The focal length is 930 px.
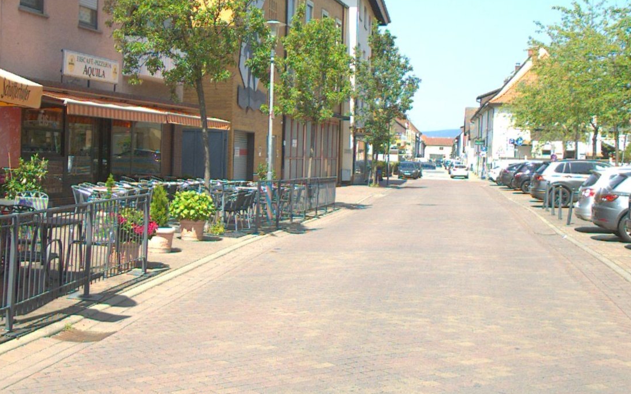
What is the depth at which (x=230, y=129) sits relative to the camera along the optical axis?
3638 centimetres

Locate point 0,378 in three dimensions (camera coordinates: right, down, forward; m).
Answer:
(-2.36, 1.29, 6.87)

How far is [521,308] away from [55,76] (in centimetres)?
1602

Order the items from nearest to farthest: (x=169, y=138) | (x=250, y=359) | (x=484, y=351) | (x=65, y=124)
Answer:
1. (x=250, y=359)
2. (x=484, y=351)
3. (x=65, y=124)
4. (x=169, y=138)

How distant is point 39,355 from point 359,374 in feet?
8.79

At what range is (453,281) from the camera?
12.4 metres

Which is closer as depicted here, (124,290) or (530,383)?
(530,383)

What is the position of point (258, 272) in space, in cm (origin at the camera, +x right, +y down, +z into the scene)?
(-79, 100, 1300)

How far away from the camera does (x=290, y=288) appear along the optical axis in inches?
448

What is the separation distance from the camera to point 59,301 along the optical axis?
9.82m

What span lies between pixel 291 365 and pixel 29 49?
16.8 metres

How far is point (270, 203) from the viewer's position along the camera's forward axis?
22.5 meters

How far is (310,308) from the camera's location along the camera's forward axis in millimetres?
9970

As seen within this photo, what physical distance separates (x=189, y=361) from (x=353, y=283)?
4.59m

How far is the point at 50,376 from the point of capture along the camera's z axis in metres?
6.96

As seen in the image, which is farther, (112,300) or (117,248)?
(117,248)

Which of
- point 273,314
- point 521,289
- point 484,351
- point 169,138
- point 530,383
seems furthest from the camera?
point 169,138

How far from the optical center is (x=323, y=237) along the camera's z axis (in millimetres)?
18568

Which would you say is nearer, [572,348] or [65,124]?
[572,348]

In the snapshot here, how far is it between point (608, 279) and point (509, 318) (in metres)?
4.36

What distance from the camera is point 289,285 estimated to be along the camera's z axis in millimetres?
11639

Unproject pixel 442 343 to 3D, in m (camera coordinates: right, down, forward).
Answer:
(1.12, 1.23, 8.39)

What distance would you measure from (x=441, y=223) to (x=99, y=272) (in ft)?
45.5
